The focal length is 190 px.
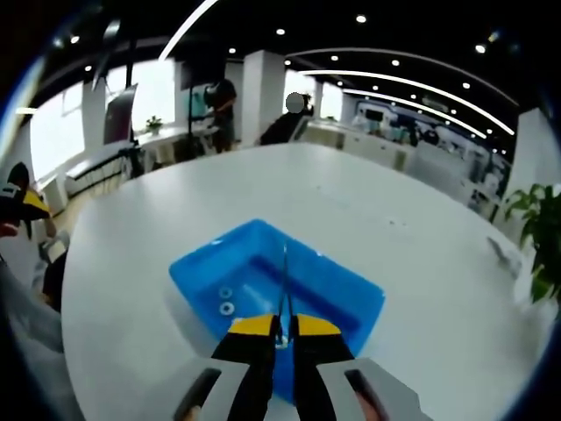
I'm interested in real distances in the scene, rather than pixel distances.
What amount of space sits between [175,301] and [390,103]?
19.465ft

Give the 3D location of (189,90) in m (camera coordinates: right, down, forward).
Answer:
(-0.865, -1.227, 1.232)

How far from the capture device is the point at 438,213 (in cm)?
42.4

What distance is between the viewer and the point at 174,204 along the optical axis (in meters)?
0.349

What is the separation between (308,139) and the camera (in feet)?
10.251

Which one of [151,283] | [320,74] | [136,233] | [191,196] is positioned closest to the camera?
[151,283]

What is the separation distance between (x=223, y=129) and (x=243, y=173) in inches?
76.08

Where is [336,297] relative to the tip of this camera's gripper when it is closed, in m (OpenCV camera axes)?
(0.051, 0.016, 0.052)

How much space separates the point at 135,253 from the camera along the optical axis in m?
0.220

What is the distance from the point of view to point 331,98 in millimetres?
4589

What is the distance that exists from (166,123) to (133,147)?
3.633 metres

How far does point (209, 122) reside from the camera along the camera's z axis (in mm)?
1852

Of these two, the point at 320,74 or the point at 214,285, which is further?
the point at 320,74

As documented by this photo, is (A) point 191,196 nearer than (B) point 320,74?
Yes

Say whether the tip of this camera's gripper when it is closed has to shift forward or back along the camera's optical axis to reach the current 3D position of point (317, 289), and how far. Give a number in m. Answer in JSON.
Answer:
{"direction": "forward", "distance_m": 0.065}

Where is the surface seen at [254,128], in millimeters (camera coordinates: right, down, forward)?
(-554, -1840, 3247)

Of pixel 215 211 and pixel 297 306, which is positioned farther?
pixel 215 211

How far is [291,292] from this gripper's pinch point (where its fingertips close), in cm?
7.6

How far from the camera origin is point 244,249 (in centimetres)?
22.0

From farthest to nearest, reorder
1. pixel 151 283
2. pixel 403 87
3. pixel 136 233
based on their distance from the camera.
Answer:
pixel 403 87
pixel 136 233
pixel 151 283

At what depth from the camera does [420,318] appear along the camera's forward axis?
6.47 inches

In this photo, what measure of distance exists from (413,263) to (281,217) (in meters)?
0.248

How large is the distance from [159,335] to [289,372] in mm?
135

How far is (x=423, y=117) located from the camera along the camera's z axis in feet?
9.909

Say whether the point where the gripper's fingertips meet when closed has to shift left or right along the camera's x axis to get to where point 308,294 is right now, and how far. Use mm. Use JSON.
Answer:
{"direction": "right", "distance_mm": 24}

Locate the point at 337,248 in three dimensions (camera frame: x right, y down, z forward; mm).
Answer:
(84, 39, 274)

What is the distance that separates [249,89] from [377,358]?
390.3 cm
